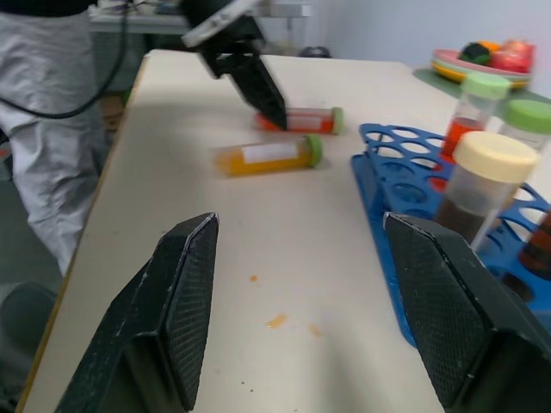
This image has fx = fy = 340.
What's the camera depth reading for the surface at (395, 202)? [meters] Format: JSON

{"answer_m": 0.247}

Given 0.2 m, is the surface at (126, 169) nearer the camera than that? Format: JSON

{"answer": false}

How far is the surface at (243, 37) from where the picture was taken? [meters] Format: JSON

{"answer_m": 0.293}

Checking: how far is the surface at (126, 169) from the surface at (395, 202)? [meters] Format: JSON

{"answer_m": 0.249}

